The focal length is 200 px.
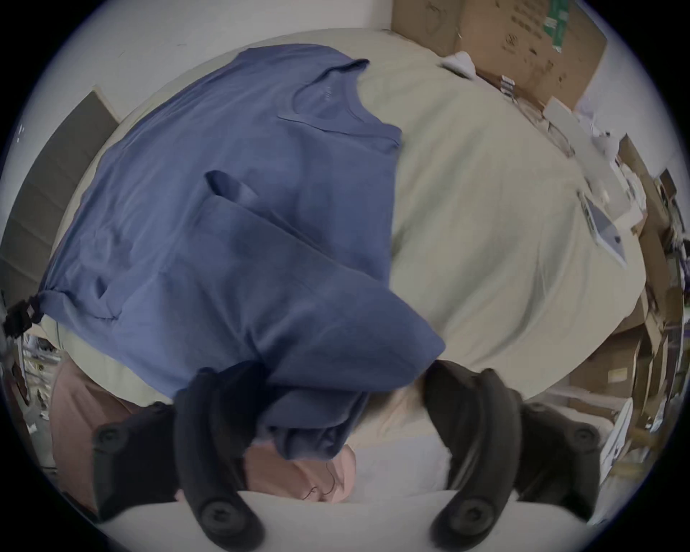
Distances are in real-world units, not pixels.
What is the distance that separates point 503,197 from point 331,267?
0.465 ft

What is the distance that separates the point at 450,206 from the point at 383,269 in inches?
2.49

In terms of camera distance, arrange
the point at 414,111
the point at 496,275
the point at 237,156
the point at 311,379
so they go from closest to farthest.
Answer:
the point at 311,379
the point at 496,275
the point at 237,156
the point at 414,111

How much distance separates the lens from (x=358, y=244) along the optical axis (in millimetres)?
109

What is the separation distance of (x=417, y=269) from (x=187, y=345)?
0.142 metres

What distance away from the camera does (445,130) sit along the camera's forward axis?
0.139m

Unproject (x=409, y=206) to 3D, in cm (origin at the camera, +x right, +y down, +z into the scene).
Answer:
(3.9, -4.2, 11.5)

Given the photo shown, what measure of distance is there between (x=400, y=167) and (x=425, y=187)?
0.023 m

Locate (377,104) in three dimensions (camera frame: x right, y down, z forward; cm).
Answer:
(3.1, -16.6, 14.9)

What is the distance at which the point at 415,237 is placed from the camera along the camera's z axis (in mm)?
110

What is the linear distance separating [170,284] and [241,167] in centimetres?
9.7

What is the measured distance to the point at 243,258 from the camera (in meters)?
0.104

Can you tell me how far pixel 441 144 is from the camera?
0.435 ft

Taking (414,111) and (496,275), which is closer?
(496,275)

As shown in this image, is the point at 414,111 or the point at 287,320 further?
the point at 414,111

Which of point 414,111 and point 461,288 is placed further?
point 414,111

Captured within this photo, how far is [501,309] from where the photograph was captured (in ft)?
0.318

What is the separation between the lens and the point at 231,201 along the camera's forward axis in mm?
114

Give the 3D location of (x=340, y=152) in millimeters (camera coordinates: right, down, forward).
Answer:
(-3, -83, 121)

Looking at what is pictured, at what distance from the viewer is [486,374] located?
0.206 ft

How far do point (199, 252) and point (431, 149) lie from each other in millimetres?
181

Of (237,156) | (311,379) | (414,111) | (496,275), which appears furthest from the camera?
(414,111)

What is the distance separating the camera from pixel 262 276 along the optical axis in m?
0.100
